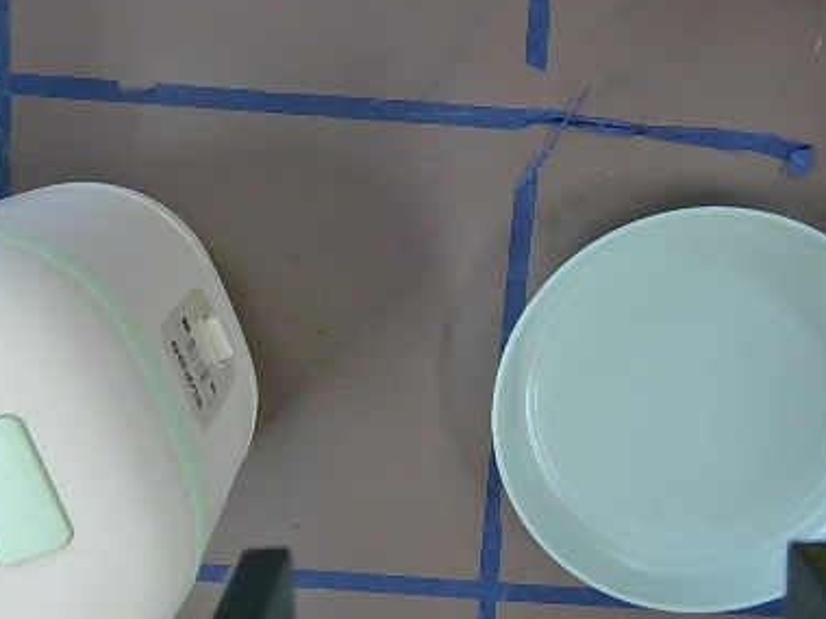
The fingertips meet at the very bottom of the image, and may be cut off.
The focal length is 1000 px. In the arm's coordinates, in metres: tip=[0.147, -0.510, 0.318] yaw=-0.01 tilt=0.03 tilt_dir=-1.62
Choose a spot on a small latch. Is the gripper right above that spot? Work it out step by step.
Small latch: pixel (209, 346)
Where the gripper would land: (489, 259)
Gap right in the picture ≈ -0.112 m
Gap up in the picture ≈ -0.018 m
Picture right, in the arm's axes = (cos(yaw), sin(yaw)) = (cos(-0.01), sin(-0.01)) = (1.000, -0.010)
Picture up, in the arm's axes = (-sin(yaw), cos(yaw)) = (0.010, 1.000)
Move = gap right × picture right + gap up × picture up = -0.112 × (1.000, -0.010) + (-0.018) × (0.010, 1.000) = (-0.112, -0.017) m
Target = tip + move = (0.147, -0.510) + (-0.112, -0.017) = (0.035, -0.527) m
Length of the move = √((-0.112)² + (-0.017)²) = 0.113 m
Lined up (within 0.02 m)? 0.113 ≥ 0.02, so no
